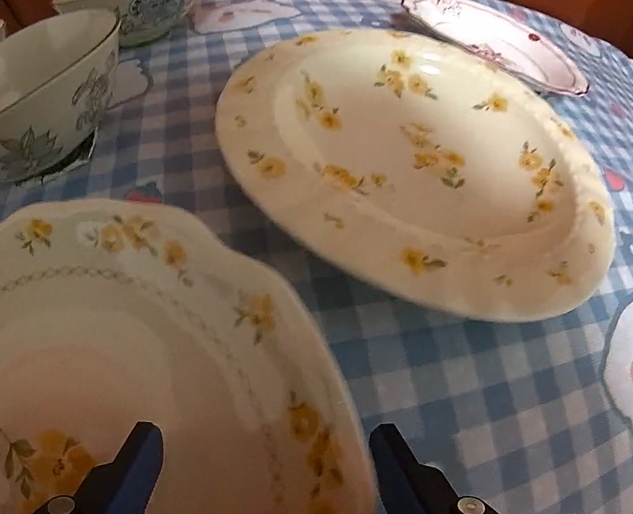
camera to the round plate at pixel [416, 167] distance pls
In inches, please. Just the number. 7.4
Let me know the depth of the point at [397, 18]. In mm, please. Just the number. 323
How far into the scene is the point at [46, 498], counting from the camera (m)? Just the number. 0.090
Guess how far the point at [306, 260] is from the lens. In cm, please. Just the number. 15.9
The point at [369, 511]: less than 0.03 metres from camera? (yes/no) no
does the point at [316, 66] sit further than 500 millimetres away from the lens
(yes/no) no
